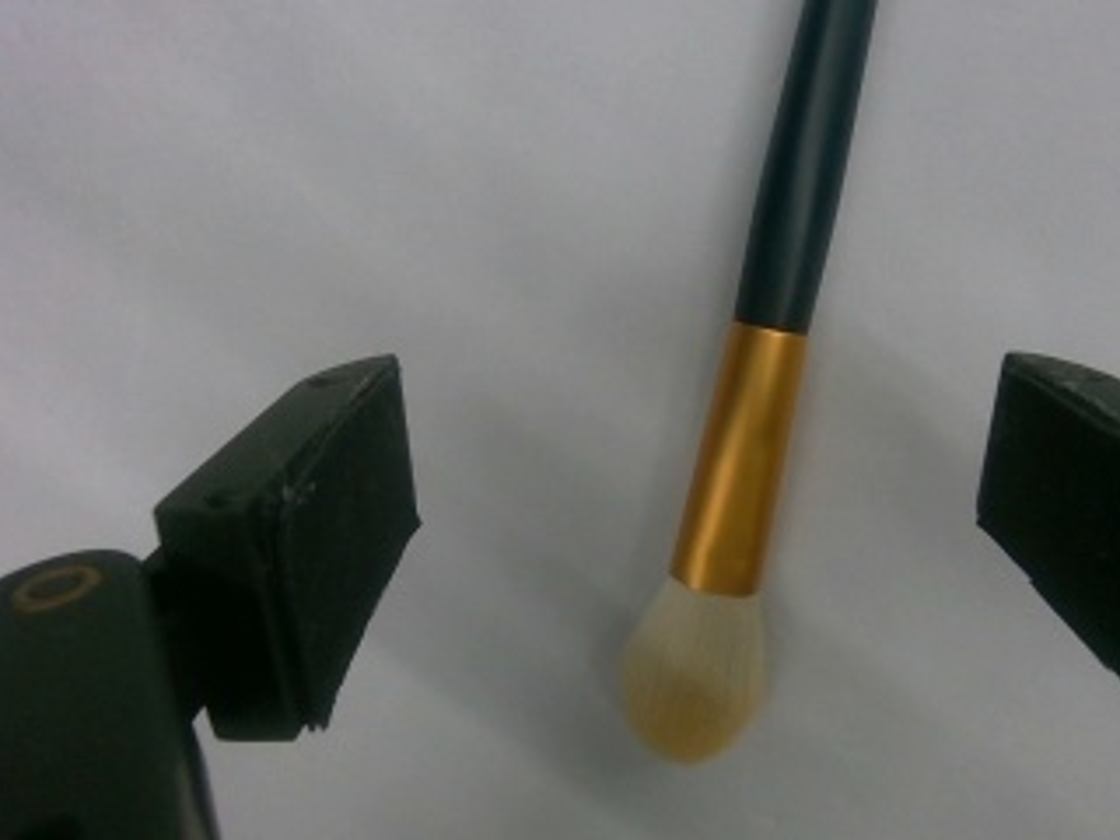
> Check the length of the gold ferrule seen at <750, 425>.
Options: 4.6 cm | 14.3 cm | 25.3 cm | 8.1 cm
4.6 cm
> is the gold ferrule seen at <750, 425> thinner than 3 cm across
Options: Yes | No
Yes
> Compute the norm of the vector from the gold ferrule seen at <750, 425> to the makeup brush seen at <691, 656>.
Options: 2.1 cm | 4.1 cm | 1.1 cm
4.1 cm
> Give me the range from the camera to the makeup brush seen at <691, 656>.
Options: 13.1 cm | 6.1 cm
13.1 cm
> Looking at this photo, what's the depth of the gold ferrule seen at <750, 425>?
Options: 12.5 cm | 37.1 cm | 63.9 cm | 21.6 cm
12.5 cm
